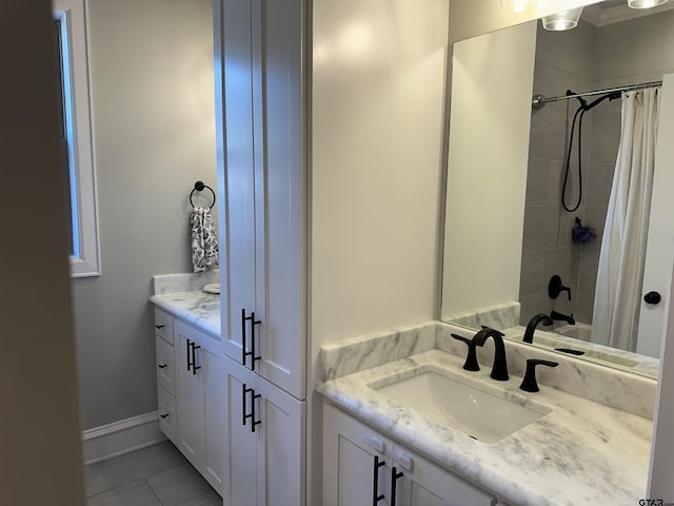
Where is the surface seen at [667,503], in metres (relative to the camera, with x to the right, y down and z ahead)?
(0.52, 0.39, 0.70)

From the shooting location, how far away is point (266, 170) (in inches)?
60.6

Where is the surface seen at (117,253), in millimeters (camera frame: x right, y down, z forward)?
(-1276, 3, 2600)

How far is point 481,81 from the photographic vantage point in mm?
1711

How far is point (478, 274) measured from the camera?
5.90ft

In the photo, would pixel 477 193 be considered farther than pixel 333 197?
Yes

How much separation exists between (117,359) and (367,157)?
6.71ft

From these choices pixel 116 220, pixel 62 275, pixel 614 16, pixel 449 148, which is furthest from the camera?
pixel 116 220

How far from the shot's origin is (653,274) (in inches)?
52.8

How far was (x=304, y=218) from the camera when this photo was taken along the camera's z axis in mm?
1402

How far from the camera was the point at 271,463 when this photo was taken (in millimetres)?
1659

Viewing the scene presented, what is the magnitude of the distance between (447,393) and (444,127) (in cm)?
100

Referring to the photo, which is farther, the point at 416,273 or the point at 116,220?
the point at 116,220

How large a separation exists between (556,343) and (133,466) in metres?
2.36

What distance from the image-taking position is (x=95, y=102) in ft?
8.08

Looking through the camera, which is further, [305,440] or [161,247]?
[161,247]

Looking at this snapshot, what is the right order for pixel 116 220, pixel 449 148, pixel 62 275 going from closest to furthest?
pixel 62 275 < pixel 449 148 < pixel 116 220

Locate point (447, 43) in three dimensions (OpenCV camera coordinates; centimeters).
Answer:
(42, -80, 171)

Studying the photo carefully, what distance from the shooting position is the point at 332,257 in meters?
1.46

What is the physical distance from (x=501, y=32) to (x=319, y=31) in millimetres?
706

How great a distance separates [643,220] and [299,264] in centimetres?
105

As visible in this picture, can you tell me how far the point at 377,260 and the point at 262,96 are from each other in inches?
27.1

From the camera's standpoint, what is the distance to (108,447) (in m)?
2.64
